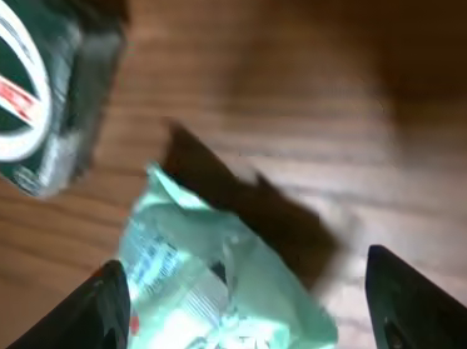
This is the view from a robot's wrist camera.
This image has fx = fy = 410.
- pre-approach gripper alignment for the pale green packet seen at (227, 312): left 2 millimetres / down 18 millimetres
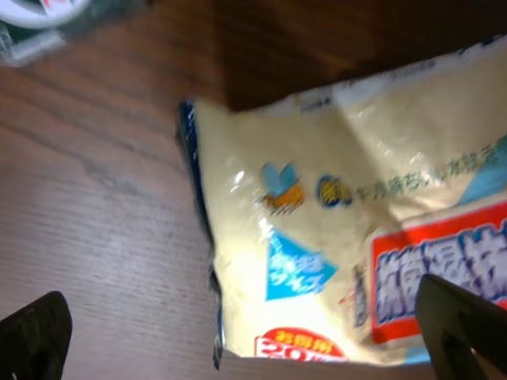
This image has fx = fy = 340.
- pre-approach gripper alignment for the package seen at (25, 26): left 74 millimetres / up 73 millimetres
